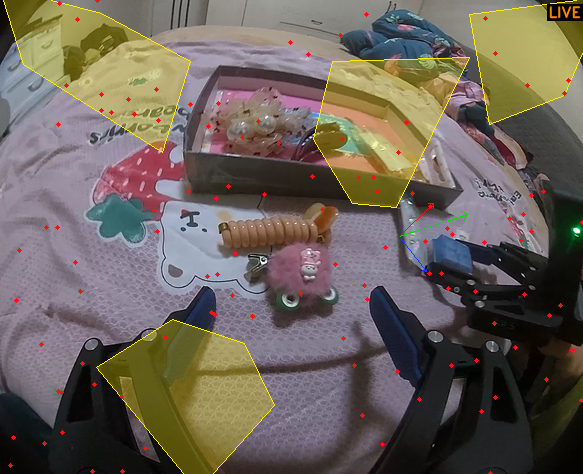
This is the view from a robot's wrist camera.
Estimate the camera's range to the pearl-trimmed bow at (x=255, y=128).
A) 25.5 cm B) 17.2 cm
B
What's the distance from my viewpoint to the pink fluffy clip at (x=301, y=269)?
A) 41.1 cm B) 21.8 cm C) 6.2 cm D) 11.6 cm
D
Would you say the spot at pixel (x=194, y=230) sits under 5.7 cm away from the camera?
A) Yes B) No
B
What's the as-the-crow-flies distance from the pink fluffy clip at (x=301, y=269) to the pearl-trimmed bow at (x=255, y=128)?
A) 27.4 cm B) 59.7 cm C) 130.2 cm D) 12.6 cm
D
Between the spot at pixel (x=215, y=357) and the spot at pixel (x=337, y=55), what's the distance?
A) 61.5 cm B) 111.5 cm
B
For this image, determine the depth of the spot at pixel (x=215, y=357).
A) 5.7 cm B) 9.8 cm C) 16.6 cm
B
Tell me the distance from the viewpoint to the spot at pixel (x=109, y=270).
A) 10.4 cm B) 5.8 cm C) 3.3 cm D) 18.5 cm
A
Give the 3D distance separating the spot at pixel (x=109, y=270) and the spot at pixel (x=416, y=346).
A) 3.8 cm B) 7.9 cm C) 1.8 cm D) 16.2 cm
D
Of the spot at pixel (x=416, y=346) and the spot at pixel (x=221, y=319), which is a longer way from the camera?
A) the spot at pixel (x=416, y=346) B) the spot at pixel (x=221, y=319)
B
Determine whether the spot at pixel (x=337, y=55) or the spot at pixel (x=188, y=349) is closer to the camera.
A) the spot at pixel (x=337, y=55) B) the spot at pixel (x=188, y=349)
B
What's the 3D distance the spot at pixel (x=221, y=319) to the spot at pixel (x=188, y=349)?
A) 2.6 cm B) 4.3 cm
B
